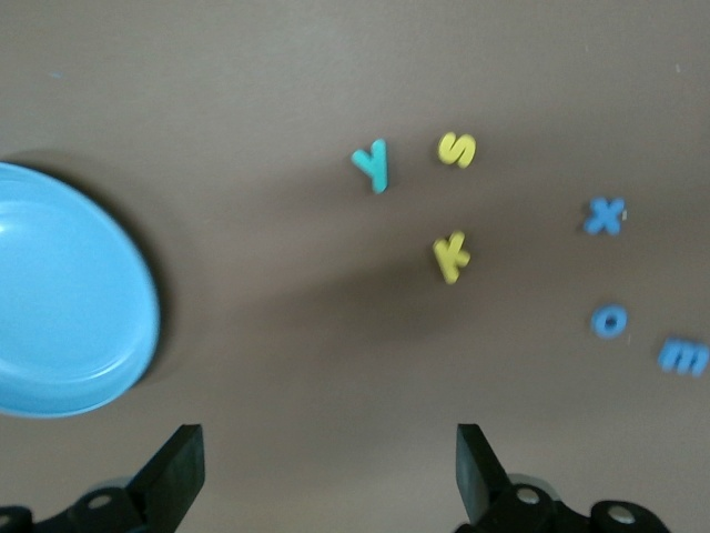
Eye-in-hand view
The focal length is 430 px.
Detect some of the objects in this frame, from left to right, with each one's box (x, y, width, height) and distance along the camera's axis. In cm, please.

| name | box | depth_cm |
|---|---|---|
| blue plate | [0, 163, 160, 255] | 32.4 |
| yellow letter | [433, 231, 37, 53] | 31.8 |
| yellow letter | [438, 132, 38, 37] | 29.2 |

